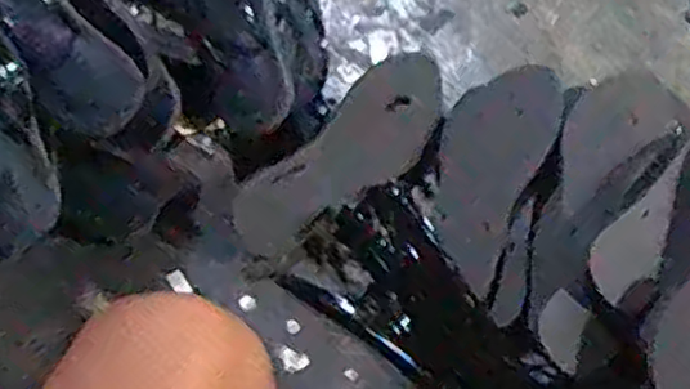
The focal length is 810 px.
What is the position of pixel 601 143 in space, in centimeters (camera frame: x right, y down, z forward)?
(22.0, -4.3, 68.0)

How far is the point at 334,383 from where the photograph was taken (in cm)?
63.8

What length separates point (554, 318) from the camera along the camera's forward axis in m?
0.620

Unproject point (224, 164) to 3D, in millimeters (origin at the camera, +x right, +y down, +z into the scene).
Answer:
(-104, -25, 746)

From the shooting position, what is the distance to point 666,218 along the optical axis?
0.619 meters

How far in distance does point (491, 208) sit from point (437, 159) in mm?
68

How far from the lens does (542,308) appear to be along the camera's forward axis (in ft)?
2.058

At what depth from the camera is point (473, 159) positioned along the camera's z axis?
70.7cm

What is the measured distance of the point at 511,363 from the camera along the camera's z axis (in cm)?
61.7

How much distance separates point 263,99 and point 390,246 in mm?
181

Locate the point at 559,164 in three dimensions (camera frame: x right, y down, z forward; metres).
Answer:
(0.184, -0.026, 0.683)

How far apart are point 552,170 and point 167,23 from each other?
36.6 cm

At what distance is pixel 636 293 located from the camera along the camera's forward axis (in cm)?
60.5

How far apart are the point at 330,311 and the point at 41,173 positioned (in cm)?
24.2

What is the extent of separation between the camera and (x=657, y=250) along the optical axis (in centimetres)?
61.0

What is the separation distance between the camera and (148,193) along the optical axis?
2.376ft

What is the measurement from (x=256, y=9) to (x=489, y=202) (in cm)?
26.4

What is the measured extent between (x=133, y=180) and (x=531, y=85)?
13.93 inches
